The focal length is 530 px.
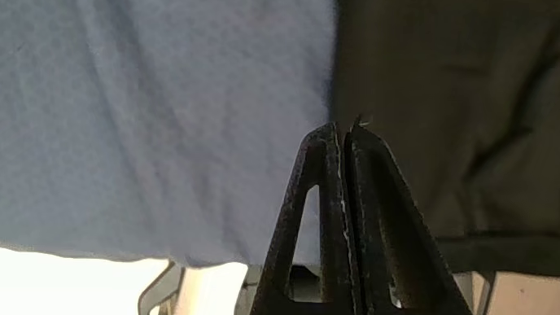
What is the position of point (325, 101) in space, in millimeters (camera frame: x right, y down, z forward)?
(27, -33, 313)

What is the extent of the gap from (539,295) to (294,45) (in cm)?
108.1

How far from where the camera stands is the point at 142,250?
0.36m

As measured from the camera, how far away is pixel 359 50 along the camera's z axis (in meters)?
0.29

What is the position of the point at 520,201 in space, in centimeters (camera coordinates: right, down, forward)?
(16.4, 3.0, 35.4)

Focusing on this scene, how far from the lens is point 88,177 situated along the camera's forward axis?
1.015 feet

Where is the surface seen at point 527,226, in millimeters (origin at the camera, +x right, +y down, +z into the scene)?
(175, 49, 368)

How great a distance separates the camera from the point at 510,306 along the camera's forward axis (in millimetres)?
1139

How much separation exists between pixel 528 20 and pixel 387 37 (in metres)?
0.09

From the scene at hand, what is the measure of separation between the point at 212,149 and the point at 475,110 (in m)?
0.16

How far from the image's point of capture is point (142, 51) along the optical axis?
276 mm

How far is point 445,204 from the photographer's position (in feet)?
1.13

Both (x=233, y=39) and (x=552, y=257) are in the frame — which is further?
(x=552, y=257)

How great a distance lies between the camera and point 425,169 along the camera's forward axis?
331 mm

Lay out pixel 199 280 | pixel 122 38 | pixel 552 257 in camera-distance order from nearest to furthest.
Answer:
1. pixel 122 38
2. pixel 552 257
3. pixel 199 280

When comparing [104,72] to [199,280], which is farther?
[199,280]

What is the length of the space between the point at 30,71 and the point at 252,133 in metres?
0.12

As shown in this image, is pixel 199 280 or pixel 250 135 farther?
pixel 199 280

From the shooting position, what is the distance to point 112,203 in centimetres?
32.0

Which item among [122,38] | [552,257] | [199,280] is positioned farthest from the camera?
[199,280]

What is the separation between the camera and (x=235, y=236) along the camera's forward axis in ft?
1.16

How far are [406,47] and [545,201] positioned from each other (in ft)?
0.52

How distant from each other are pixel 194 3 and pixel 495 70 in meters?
0.18
